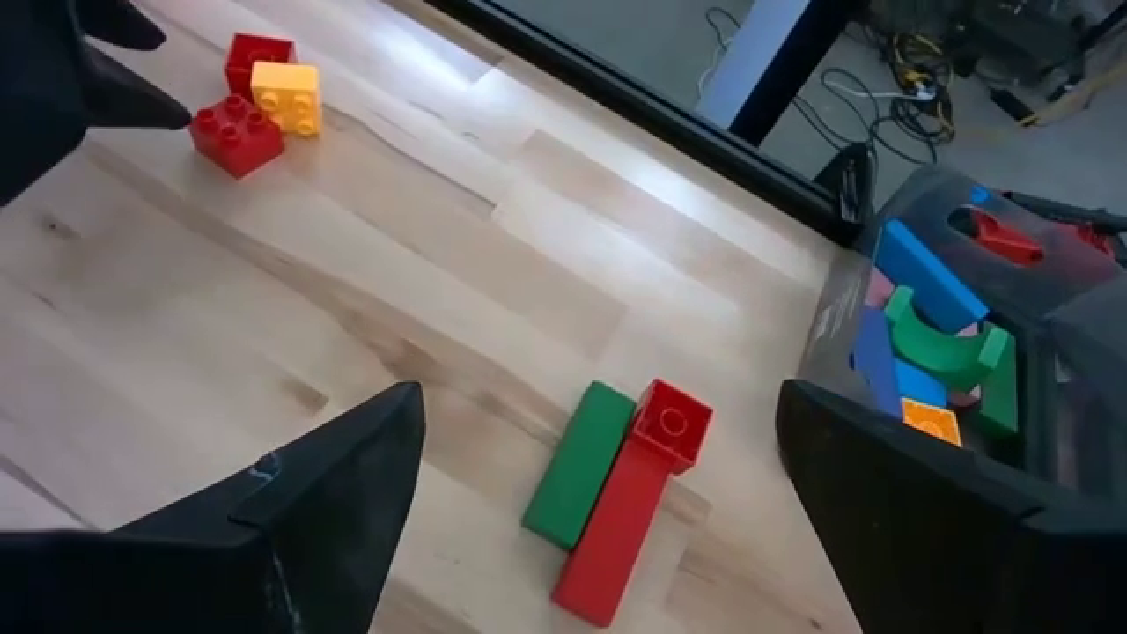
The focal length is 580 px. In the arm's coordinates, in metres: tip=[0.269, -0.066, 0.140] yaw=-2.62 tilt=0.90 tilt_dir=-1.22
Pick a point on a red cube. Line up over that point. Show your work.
Red cube: at (671, 414)
Where the gripper would land: (506, 536)
Error right in the image ~ 0.073 m
Error up in the image ~ 0.055 m
Image right, in the arm's axes = (cos(yaw), sin(yaw)) = (cos(-2.62), sin(-2.62)) = (-0.867, -0.498)
Image up, in the arm's axes = (-sin(yaw), cos(yaw)) = (0.498, -0.867)
Move = error right * image right + error up * image up = 0.073 * (-0.867, -0.498) + 0.055 * (0.498, -0.867) = (-0.036, -0.084) m
Goal = tip + move = (0.269, -0.066) + (-0.036, -0.084) = (0.233, -0.150) m
Distance to move = sqrt((-0.036)**2 + (-0.084)**2) = 0.091 m
Lined up before moving (within 0.02 m)? 0.091 >= 0.02, so no
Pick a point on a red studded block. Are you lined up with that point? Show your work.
Red studded block: at (236, 134)
Where the gripper would land: (506, 536)
Error right in the image ~ -0.152 m
Error up in the image ~ 0.183 m
Image right, in the arm's axes = (cos(yaw), sin(yaw)) = (cos(-2.62), sin(-2.62)) = (-0.867, -0.498)
Image up, in the arm's axes = (-sin(yaw), cos(yaw)) = (0.498, -0.867)
Move = error right * image right + error up * image up = -0.152 * (-0.867, -0.498) + 0.183 * (0.498, -0.867) = (0.223, -0.083) m
Goal = tip + move = (0.269, -0.066) + (0.223, -0.083) = (0.492, -0.149) m
Distance to move = sqrt(0.223**2 + (-0.083)**2) = 0.238 m
Lined up (within 0.02 m)? 0.238 >= 0.02, so no
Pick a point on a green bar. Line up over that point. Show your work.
Green bar: at (566, 495)
Where the gripper would land: (506, 536)
Error right in the image ~ 0.023 m
Error up in the image ~ 0.016 m
Image right, in the arm's axes = (cos(yaw), sin(yaw)) = (cos(-2.62), sin(-2.62)) = (-0.867, -0.498)
Image up, in the arm's axes = (-sin(yaw), cos(yaw)) = (0.498, -0.867)
Move = error right * image right + error up * image up = 0.023 * (-0.867, -0.498) + 0.016 * (0.498, -0.867) = (-0.012, -0.025) m
Goal = tip + move = (0.269, -0.066) + (-0.012, -0.025) = (0.257, -0.091) m
Distance to move = sqrt((-0.012)**2 + (-0.025)**2) = 0.028 m
Lined up before moving (within 0.02 m)? 0.028 >= 0.02, so no
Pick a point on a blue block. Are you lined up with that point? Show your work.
Blue block: at (944, 300)
Where the gripper would land: (506, 536)
Error right in the image ~ 0.246 m
Error up in the image ~ 0.134 m
Image right, in the arm's axes = (cos(yaw), sin(yaw)) = (cos(-2.62), sin(-2.62)) = (-0.867, -0.498)
Image up, in the arm's axes = (-sin(yaw), cos(yaw)) = (0.498, -0.867)
Move = error right * image right + error up * image up = 0.246 * (-0.867, -0.498) + 0.134 * (0.498, -0.867) = (-0.147, -0.239) m
Goal = tip + move = (0.269, -0.066) + (-0.147, -0.239) = (0.122, -0.305) m
Distance to move = sqrt((-0.147)**2 + (-0.239)**2) = 0.281 m
Lined up (within 0.02 m)? 0.281 >= 0.02, so no
